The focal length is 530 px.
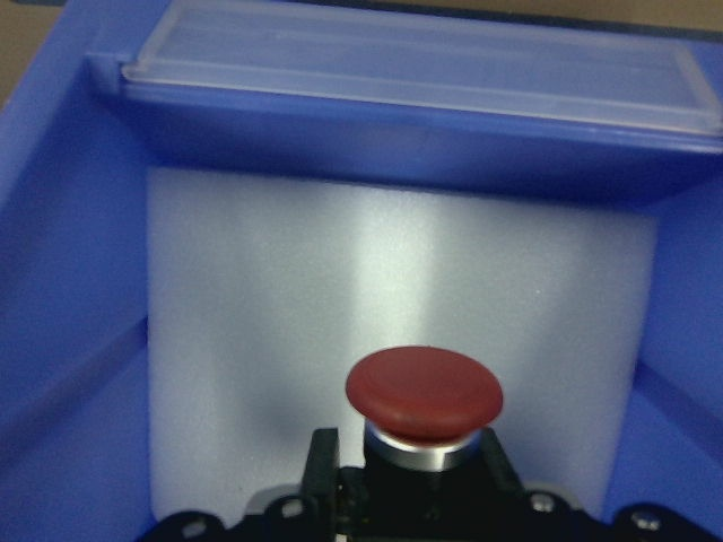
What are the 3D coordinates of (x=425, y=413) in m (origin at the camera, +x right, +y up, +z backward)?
(0.015, -0.035, -0.129)

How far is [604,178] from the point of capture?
0.160 metres

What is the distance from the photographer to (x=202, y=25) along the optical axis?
0.143 m

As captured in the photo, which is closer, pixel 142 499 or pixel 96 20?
pixel 96 20

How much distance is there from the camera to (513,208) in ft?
0.581

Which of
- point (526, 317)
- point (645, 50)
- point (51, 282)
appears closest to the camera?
point (51, 282)

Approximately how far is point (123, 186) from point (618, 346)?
172 millimetres

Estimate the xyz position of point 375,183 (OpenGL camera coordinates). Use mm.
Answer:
(4, 30, -177)

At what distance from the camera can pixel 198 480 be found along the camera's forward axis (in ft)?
0.658

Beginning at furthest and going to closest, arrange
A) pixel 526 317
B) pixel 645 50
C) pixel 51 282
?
pixel 526 317
pixel 645 50
pixel 51 282

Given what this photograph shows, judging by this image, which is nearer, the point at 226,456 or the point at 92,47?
the point at 92,47

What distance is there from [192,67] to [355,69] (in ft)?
0.138

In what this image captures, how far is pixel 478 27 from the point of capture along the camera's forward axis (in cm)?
15.4

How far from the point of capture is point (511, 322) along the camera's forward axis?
18.6cm

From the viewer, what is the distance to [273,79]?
0.135 m

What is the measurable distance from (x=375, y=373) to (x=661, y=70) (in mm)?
115

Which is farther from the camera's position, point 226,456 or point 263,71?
point 226,456

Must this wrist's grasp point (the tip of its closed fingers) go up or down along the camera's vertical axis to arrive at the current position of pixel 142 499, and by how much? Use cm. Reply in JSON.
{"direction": "down", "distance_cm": 2.8}

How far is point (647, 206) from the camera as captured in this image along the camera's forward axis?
0.177m

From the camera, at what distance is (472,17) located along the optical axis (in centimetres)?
19.3

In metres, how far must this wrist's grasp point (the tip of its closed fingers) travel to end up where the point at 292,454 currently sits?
0.056

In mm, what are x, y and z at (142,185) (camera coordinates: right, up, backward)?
(-71, 27, -168)

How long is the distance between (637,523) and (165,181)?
0.160m

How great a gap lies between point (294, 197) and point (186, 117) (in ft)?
0.146

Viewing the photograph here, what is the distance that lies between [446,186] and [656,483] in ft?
0.393

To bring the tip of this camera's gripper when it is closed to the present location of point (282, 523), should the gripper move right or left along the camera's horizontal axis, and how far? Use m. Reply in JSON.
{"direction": "left", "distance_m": 0.028}

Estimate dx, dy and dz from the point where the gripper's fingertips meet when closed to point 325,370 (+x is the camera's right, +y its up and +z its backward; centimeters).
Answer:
(-2.5, 2.1, -3.0)
